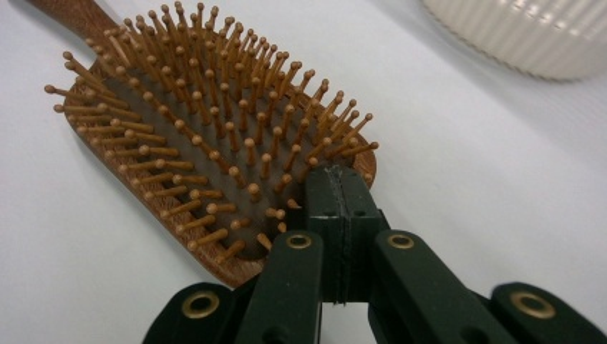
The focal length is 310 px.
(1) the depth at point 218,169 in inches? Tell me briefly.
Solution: Somewhere near 3.9 in.
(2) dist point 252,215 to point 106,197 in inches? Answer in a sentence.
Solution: It comes to 2.8 in.
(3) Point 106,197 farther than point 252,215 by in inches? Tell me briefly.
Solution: 1.2 in, approximately.
